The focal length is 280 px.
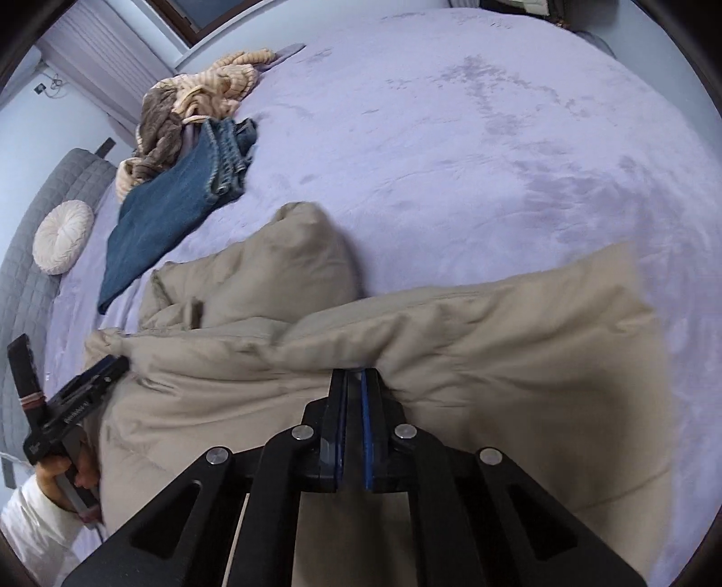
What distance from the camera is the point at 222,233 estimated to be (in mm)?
287

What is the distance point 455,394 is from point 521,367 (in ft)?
0.11

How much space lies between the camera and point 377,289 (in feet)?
0.58

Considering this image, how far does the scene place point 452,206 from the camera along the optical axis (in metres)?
0.18

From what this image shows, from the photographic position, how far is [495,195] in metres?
0.17

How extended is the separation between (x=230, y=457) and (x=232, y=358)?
0.219 feet

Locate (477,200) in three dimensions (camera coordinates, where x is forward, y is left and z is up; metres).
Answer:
(0.175, -0.090, 0.077)

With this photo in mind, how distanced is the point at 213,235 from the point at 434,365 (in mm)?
291

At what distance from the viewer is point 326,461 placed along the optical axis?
65mm

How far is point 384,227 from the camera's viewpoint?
0.20 m

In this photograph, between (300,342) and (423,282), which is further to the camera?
(423,282)

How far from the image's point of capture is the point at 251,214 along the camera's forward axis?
0.28 meters

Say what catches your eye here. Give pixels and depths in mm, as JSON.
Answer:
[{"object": "jacket", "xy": [474, 343], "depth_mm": 113}, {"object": "sleeve", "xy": [280, 271], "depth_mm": 157}]

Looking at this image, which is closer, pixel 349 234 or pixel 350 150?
pixel 349 234

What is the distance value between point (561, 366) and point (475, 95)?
0.32 m

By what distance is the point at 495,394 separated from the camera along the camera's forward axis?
10.9 centimetres

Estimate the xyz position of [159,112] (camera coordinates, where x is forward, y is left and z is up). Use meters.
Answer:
(0.422, 0.471, 0.474)

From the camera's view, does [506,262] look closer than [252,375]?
No
